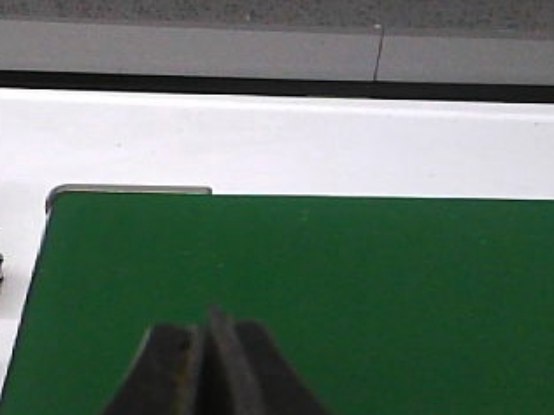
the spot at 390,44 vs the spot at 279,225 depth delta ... 18 cm
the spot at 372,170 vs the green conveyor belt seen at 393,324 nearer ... the green conveyor belt seen at 393,324
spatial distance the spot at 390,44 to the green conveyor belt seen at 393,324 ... 27 cm
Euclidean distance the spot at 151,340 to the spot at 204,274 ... 27 cm
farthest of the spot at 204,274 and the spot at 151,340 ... the spot at 204,274
